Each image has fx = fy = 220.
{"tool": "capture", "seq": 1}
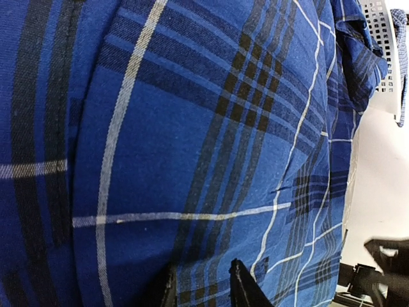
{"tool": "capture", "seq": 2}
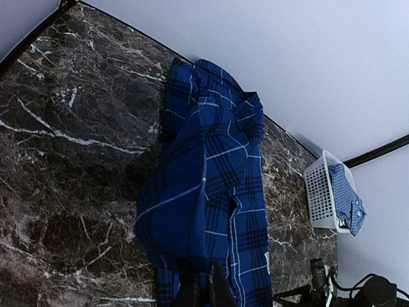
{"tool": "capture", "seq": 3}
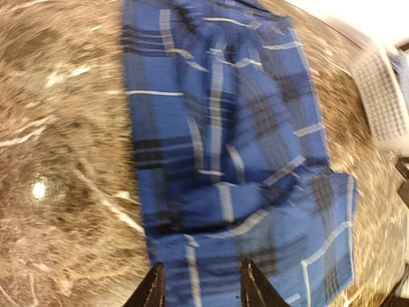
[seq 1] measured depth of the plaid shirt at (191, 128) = 0.083 meters.
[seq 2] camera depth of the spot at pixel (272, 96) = 0.627 meters.
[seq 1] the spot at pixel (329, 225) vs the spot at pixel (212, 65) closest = The spot at pixel (212, 65).
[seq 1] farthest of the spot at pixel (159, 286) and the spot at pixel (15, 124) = The spot at pixel (159, 286).
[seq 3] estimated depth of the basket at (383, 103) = 0.318 meters.
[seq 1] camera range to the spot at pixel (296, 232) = 0.185 meters.
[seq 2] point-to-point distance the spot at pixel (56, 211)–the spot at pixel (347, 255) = 0.995 meters.
